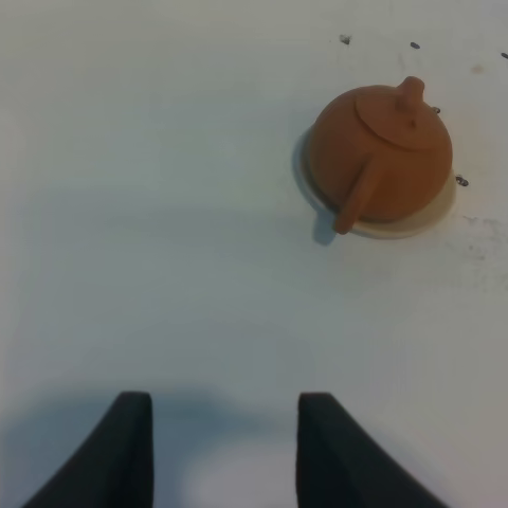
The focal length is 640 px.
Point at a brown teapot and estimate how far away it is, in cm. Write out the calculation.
Position in the image: (379, 143)
Endpoints: (350, 91), (407, 216)
Span in the image = √((407 − 350)² + (216 − 91)²) = 137 px
Physical span ≈ 8.4 cm
Distance from the camera = focal length × physical span ÷ span in the image = 640 × 8.4 ÷ 137 = 39.2 cm
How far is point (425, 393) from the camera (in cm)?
36.2
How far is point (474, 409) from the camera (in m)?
0.361
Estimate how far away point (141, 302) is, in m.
0.371
